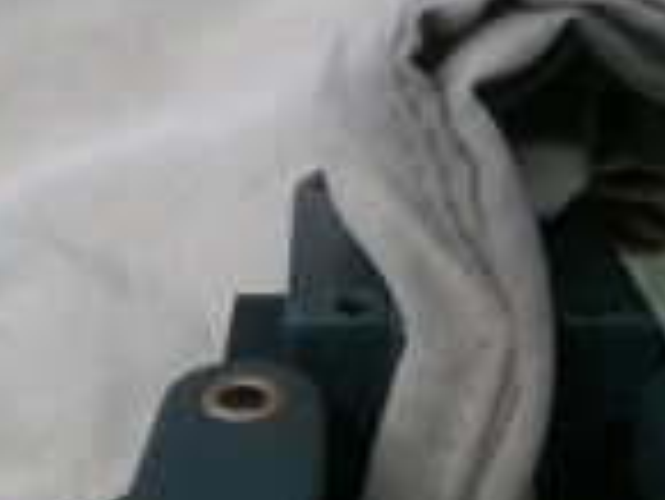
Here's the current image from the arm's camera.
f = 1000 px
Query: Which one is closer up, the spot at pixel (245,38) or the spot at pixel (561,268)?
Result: The spot at pixel (561,268)
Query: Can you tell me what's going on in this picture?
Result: A pale, stitched piece of fabric is draped over and around some dark gripper parts in a slightly blurry close-up.
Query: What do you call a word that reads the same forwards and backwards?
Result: It's called a palindrome.
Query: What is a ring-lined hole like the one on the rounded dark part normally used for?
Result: Holding a pin or bolt
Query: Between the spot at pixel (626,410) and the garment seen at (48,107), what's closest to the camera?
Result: The spot at pixel (626,410)
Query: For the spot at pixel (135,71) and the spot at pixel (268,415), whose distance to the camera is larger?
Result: The spot at pixel (135,71)
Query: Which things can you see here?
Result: I can see pale fabric with stitched, folded edges and dark gripper parts with holes, one of them ringed in a brassy colour.
